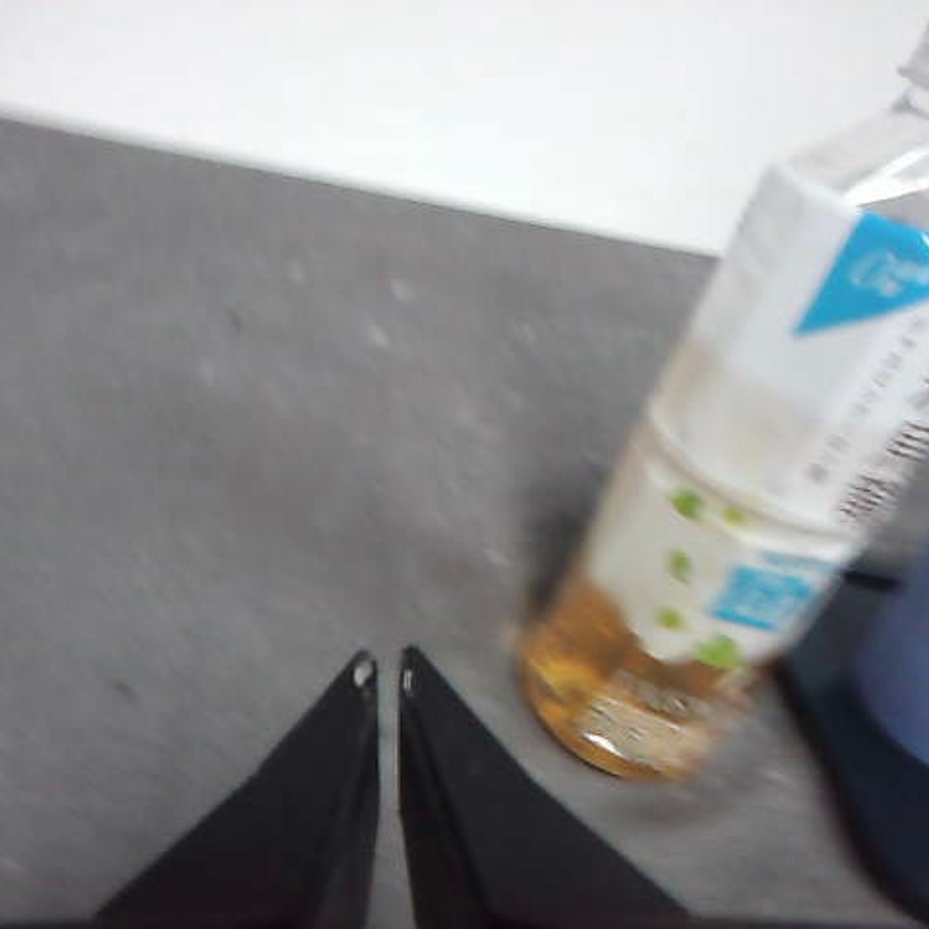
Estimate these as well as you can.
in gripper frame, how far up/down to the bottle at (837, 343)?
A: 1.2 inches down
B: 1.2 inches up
B
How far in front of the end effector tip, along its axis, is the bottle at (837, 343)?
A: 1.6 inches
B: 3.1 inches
B
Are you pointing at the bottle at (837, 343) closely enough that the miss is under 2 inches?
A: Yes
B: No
B
